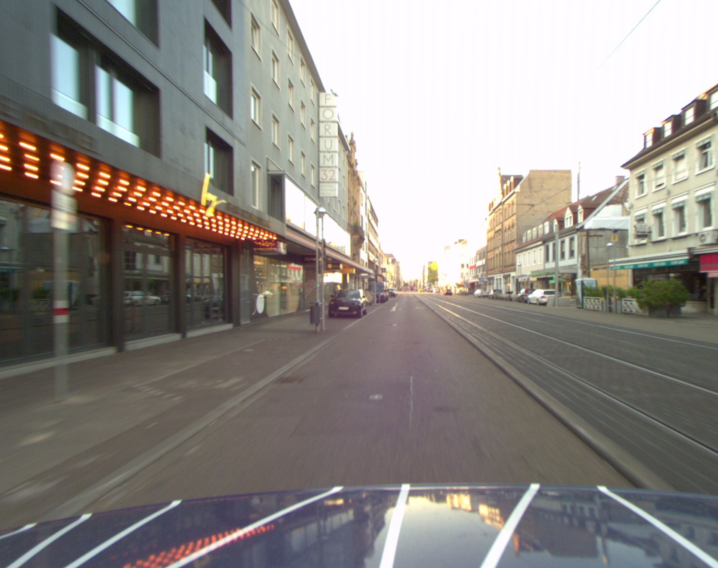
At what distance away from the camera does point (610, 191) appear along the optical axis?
36.9m

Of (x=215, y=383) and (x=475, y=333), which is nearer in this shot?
(x=215, y=383)

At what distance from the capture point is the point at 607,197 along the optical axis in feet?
117

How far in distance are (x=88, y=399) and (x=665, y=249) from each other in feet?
94.4

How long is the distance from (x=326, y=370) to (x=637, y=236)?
83.5 ft

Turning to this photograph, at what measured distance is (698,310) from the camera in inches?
780

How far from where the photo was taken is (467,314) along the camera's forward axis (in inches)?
829

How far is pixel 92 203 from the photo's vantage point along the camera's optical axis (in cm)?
876

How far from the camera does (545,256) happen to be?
43.6m

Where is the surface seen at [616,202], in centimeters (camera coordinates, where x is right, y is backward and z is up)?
(2475, -3391, 777)

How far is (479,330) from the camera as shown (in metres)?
13.3

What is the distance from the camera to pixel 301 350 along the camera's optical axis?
1070cm

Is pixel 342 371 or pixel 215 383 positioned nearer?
pixel 215 383

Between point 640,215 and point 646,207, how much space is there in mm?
766

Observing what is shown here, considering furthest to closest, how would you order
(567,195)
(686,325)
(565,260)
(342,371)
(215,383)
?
(567,195), (565,260), (686,325), (342,371), (215,383)

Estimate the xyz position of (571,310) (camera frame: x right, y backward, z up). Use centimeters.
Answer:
(1499, -2513, -190)

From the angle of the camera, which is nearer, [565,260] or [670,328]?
[670,328]

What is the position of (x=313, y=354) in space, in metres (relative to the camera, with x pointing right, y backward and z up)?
(-1.12, -10.02, -1.83)

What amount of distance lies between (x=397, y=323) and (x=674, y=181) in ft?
64.5

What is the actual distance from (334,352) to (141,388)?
14.9 feet

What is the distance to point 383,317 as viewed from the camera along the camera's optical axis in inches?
855

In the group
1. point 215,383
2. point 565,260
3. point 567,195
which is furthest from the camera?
point 567,195

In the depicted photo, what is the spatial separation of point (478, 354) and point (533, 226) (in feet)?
176
